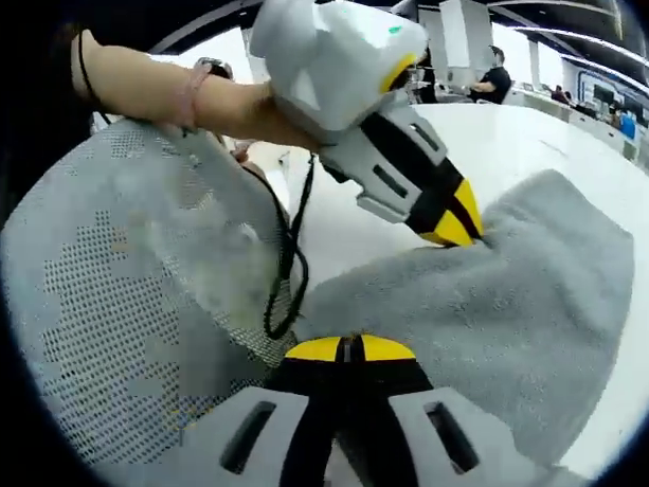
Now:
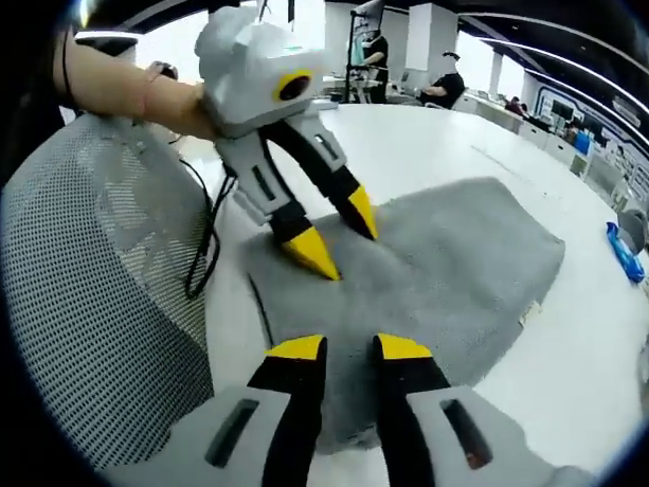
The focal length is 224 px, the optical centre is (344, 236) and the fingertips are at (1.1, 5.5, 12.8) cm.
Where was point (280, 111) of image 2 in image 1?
[378, 103]
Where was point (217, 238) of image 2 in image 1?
[304, 261]
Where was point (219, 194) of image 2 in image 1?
[296, 209]
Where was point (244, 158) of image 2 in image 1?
[357, 159]
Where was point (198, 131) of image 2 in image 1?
[275, 137]
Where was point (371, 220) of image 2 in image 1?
[477, 217]
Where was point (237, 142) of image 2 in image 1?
[340, 144]
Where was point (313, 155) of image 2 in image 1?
[412, 147]
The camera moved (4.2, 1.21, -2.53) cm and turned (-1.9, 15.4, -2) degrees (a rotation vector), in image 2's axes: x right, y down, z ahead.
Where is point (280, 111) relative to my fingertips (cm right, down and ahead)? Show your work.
In image 1: (378, 103)
Lens distortion: too large to triangulate
Estimated depth ≈ 13.7 cm
Right of the camera ≈ -4.6 cm
Down from the camera ≈ -8.9 cm
Offset = (right, down, depth) - fingertips = (-4.6, -8.9, 13.7) - (1.1, 5.5, 12.8) = (-5.7, -14.4, 0.9) cm
Would the fingertips close on that exact spot? no
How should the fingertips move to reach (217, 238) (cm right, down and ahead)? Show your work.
In image 1: (304, 261)
Lens distortion: too large to triangulate
Estimated depth ≈ 20.5 cm
Right of the camera ≈ -13.1 cm
Down from the camera ≈ 0.3 cm
Offset = (right, down, depth) - fingertips = (-13.1, 0.3, 20.5) - (1.1, 5.5, 12.8) = (-14.2, -5.2, 7.7) cm
Would the fingertips close on that exact spot? no
